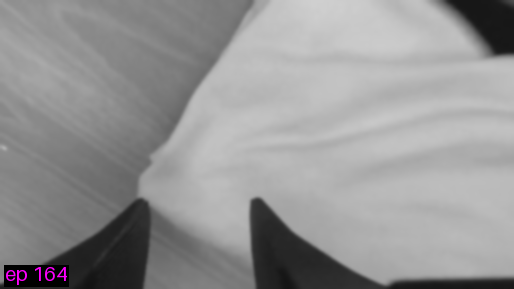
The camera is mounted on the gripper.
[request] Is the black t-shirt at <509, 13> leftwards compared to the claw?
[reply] no
